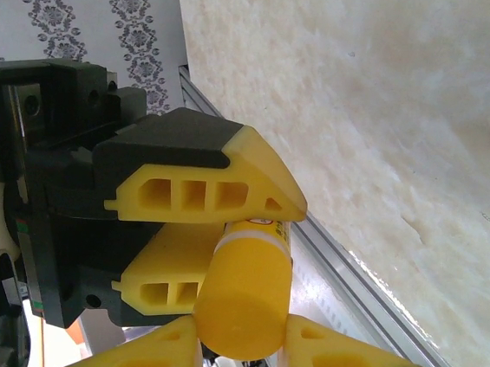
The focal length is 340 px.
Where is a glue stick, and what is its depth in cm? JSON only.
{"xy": [248, 290], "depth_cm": 8.3}
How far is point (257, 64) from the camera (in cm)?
37.9
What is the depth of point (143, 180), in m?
0.102
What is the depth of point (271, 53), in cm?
34.2
